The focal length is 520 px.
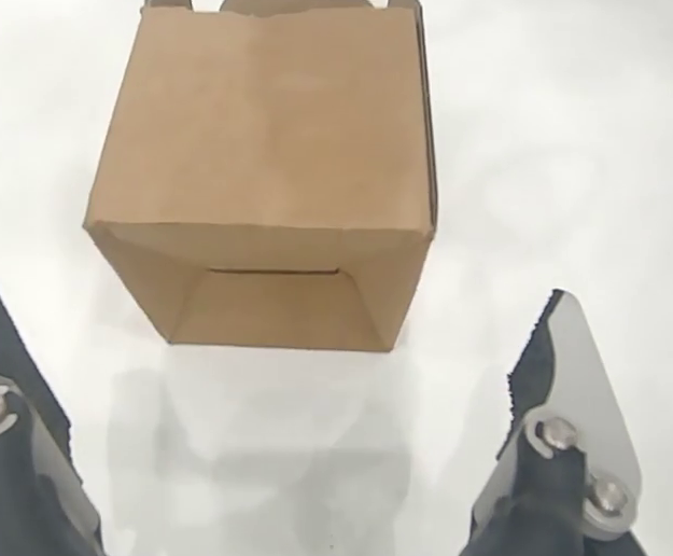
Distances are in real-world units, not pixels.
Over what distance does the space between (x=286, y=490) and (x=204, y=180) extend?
0.10 m

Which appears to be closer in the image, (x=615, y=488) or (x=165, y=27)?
(x=615, y=488)

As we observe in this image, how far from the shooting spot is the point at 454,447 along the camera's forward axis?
0.562ft

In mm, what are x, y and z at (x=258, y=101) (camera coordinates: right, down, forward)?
(-19, -44, 128)

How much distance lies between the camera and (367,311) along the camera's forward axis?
15.5 centimetres

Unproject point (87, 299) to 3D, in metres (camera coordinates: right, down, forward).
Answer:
(-0.096, 0.008, 0.190)

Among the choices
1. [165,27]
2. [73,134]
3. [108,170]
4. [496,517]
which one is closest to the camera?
[496,517]

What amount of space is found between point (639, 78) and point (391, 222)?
22.4cm

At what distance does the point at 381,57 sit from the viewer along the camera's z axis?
13.4 cm

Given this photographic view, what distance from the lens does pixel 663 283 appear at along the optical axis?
207mm

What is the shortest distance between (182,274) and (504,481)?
9.3 centimetres

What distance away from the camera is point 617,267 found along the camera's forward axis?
0.687 ft

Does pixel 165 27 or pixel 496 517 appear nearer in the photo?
pixel 496 517

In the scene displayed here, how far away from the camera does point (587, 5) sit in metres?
0.29

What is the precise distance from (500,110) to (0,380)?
0.23m

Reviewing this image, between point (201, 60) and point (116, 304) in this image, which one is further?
point (116, 304)

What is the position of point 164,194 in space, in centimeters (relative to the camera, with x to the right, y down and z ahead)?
(-4.0, -1.9, 11.6)

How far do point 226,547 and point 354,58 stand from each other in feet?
0.47

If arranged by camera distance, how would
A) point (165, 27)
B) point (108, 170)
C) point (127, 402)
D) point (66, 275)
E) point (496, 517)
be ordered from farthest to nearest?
1. point (66, 275)
2. point (127, 402)
3. point (165, 27)
4. point (108, 170)
5. point (496, 517)

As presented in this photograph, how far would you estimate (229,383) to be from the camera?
178 mm

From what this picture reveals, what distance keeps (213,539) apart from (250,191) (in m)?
0.11

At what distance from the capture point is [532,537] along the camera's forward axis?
73mm

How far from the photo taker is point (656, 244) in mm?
216
